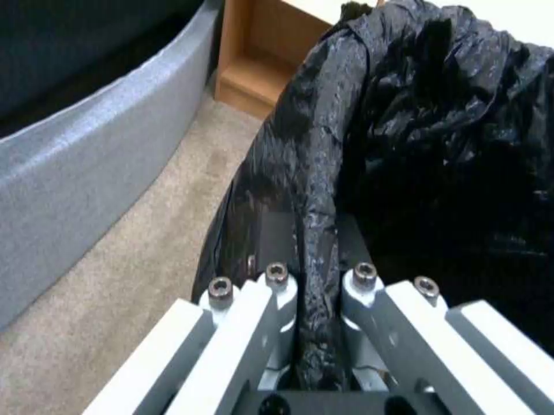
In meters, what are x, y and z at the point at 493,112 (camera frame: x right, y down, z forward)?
(0.126, -0.041, 0.165)

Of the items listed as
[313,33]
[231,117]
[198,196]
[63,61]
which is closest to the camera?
[63,61]

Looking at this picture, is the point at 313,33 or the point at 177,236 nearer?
the point at 177,236

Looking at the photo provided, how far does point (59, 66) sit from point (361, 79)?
415mm

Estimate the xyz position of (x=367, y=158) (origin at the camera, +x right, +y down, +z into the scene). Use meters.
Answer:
(0.054, -0.022, 0.171)

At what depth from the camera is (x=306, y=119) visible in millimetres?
120

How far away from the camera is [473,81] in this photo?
155mm

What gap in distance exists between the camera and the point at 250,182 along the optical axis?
0.131 meters

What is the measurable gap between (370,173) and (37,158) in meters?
0.394

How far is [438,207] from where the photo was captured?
19.9cm

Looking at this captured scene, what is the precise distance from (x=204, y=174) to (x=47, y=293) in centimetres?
34.6

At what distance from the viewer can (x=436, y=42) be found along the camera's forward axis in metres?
0.149

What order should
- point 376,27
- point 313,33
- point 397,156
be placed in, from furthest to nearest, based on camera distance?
1. point 313,33
2. point 397,156
3. point 376,27

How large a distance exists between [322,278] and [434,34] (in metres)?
0.121

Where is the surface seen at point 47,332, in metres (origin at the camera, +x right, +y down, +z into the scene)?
(-0.328, 0.134, 0.394)

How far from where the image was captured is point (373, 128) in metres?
0.162

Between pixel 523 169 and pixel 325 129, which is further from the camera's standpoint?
pixel 523 169

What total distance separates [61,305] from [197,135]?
0.437 metres

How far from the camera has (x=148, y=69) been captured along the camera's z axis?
52.3cm

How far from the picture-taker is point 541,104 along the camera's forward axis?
16.1 centimetres

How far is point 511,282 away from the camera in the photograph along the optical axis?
0.205 m

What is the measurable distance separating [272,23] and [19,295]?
3.085 feet
